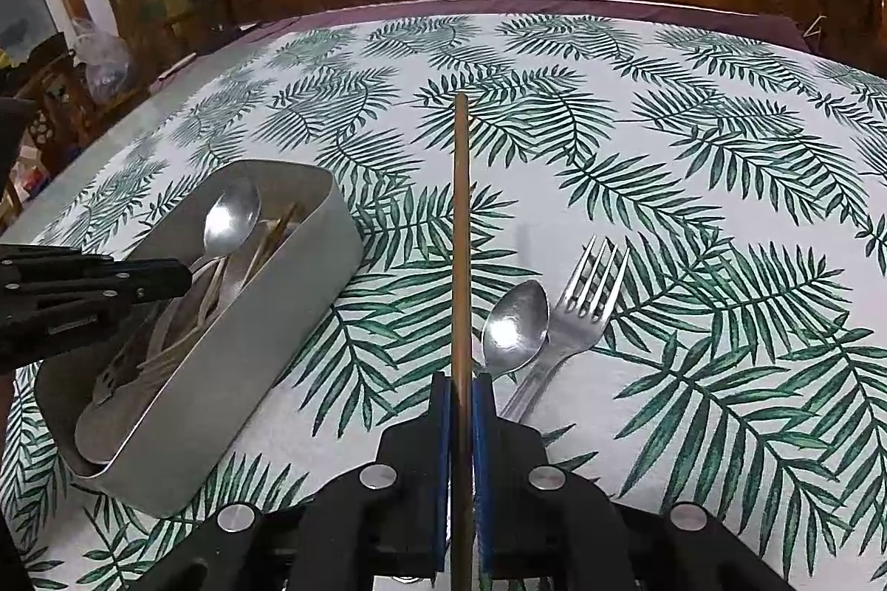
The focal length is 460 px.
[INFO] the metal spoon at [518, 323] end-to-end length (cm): 3.9
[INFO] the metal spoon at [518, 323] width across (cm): 2.8
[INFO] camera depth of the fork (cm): 21.3
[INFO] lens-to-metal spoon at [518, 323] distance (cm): 19.4
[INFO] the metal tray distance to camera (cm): 17.2
